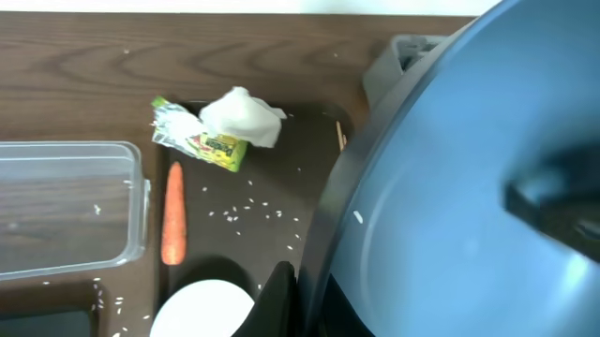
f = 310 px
the white tissue at (238,116) left-right offset from the gripper axis: 9.3 centimeters left
gripper approach offset of the carrot at (173,221): 24.3 centimeters
fingertip approach distance the white tissue at (238,116): 36.3 centimeters
